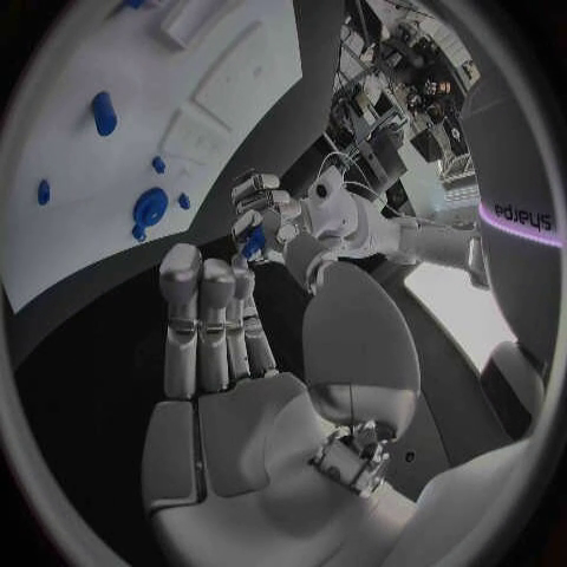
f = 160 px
Which is more close to camera, point (239,135) or point (416,321)?
A. point (416,321)
B. point (239,135)
=> B
Calculate the distance from point (193,180) to point (293,318).
A. 60.5 cm
B. 93.6 cm
C. 144.7 cm
=> C
Point (293,318) — depth?
A. 632.4 cm
B. 1261.7 cm
C. 158.9 cm
D. 317.0 cm
=> C
How much farther away does point (392,272) sit than point (193,180)?
A. 418.9 cm
B. 228.0 cm
=> B
Let me know the depth of point (194,143).
A. 10.5 cm
B. 17.3 cm
C. 28.5 cm
=> B
Where along the depth axis is point (384,243), counting from the camera?
A. 47.4 cm
B. 33.4 cm
=> B
